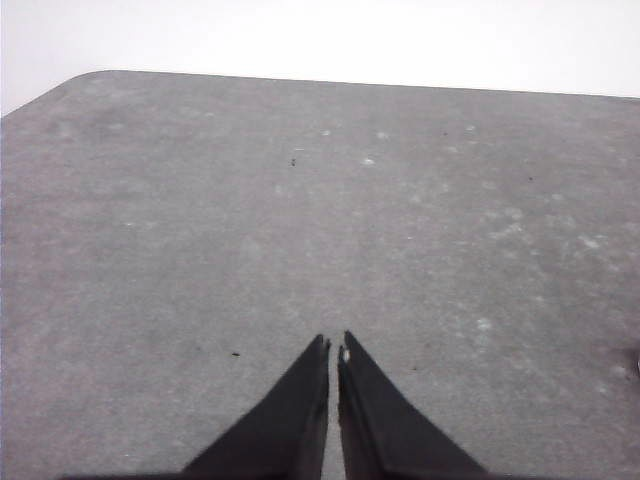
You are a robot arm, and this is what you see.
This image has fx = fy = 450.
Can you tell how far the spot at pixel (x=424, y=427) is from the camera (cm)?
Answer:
about 8.0 centimeters
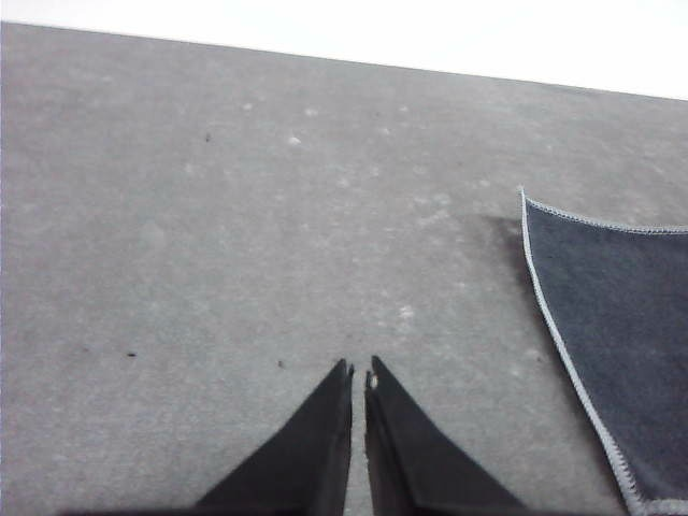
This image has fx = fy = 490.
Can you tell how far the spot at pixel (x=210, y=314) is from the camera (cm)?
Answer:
about 27.5 centimeters
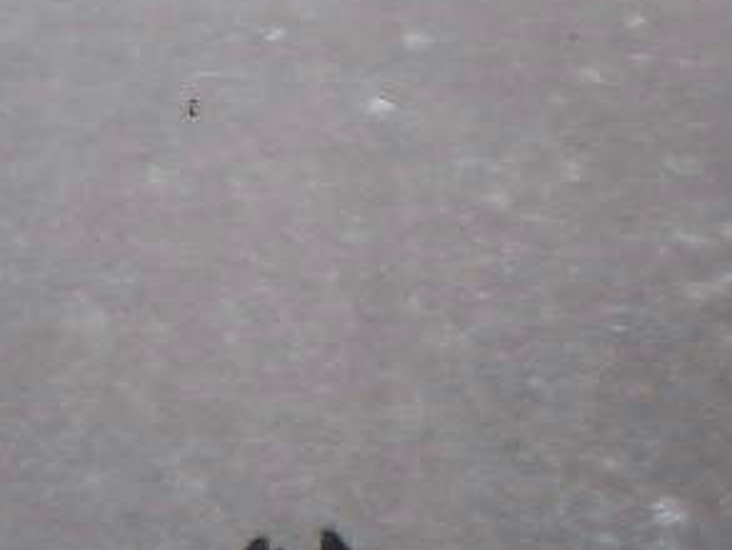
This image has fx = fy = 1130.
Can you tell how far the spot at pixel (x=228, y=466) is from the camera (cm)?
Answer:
about 29.0 centimeters
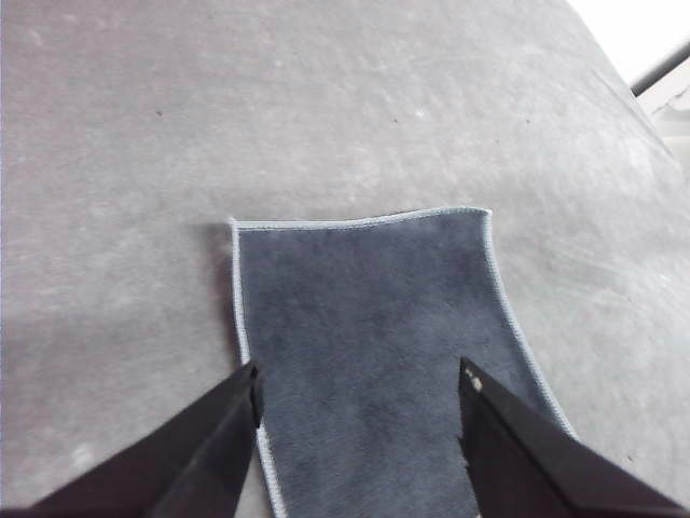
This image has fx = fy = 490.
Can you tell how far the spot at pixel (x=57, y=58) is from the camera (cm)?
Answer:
about 33.3 centimeters
